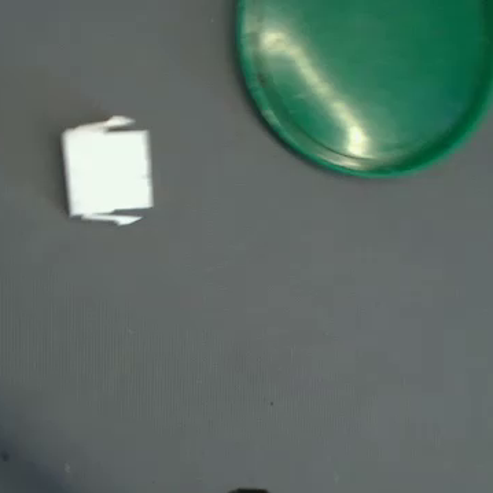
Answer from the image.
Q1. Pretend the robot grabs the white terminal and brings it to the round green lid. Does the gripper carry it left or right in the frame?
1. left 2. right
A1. 2. right

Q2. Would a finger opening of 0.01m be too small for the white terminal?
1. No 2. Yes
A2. 2. Yes

